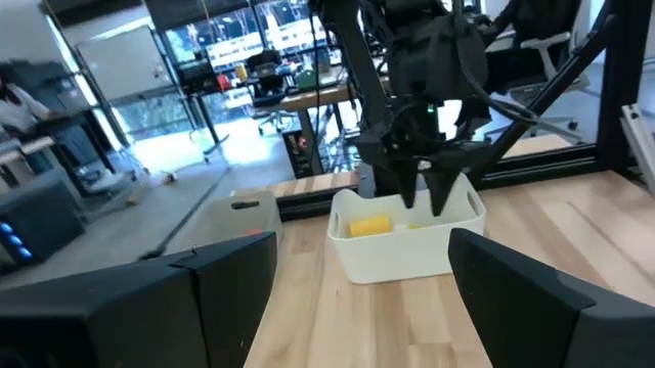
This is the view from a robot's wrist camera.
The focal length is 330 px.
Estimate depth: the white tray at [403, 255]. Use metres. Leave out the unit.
0.421
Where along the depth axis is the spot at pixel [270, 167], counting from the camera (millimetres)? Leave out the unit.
3490
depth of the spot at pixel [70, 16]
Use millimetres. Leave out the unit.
4366
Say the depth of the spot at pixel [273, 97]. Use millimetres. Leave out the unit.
4087
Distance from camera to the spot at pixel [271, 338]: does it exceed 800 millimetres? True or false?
false
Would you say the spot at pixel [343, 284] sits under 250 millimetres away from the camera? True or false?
false
